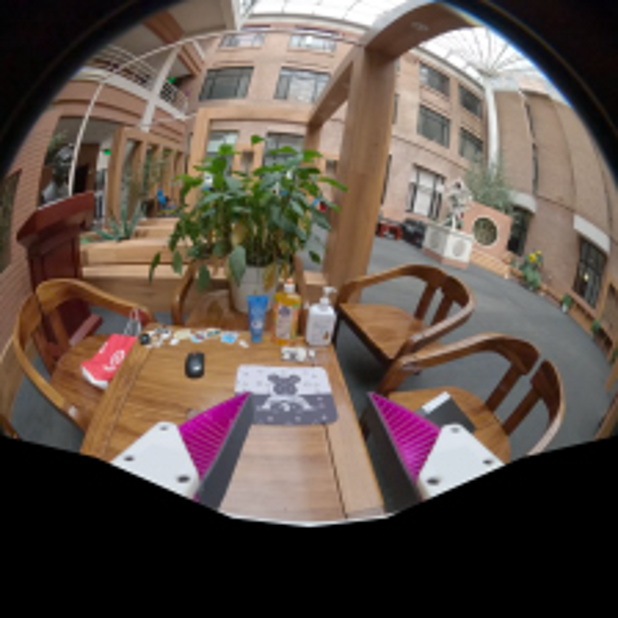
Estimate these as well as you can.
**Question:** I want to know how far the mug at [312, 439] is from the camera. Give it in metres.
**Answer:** not in this picture

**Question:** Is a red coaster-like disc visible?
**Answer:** no

